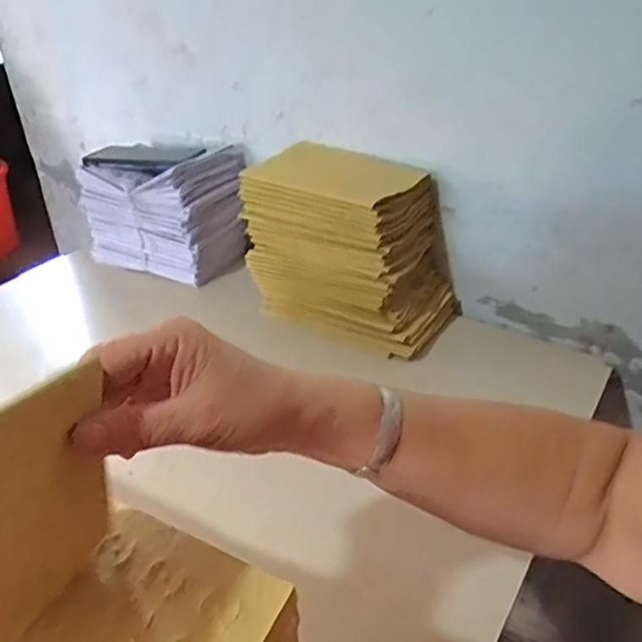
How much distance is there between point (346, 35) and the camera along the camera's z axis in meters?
0.632

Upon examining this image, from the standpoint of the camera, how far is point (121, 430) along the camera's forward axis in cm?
26.5

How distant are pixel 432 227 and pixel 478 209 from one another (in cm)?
6.0

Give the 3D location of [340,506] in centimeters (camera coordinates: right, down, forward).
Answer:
(1.7, 15.4, 49.3)

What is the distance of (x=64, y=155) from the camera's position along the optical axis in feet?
3.615

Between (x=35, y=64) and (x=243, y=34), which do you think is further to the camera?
(x=35, y=64)

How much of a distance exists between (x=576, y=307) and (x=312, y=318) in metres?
0.321

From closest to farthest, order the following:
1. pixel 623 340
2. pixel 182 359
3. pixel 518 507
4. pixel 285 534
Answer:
pixel 182 359 → pixel 518 507 → pixel 285 534 → pixel 623 340

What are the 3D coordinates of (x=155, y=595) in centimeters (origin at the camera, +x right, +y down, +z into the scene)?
(-8.2, 13.6, 29.4)

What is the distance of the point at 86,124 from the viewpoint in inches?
40.56

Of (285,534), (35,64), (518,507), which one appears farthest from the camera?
(35,64)

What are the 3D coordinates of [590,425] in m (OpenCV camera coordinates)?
(0.174, 0.067, 0.382)

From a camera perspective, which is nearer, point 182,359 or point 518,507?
point 182,359

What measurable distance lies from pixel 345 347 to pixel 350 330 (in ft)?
0.141

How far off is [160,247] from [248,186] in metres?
0.205

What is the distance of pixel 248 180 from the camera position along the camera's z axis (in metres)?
0.720

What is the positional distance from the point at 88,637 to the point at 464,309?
61.9cm

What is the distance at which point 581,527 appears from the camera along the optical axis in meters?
0.365

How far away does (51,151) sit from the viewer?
112.4 centimetres

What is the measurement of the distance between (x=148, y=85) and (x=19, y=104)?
368mm

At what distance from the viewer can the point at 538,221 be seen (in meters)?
0.683

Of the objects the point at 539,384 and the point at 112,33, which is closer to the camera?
the point at 539,384

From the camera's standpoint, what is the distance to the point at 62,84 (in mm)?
1005
